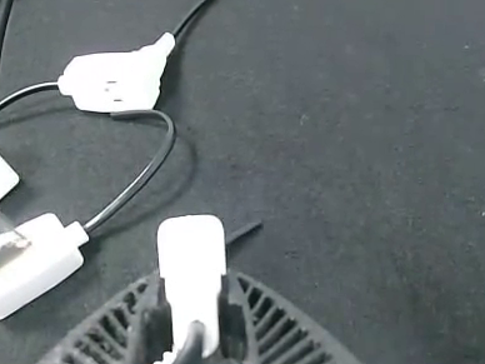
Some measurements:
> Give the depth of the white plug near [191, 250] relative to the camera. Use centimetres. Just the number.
12.9
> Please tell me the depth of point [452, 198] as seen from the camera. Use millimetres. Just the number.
256
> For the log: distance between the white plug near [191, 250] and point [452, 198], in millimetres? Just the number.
165
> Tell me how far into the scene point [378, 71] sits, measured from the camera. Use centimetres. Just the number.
31.5
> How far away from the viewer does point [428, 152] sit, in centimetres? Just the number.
27.5
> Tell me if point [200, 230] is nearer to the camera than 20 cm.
yes
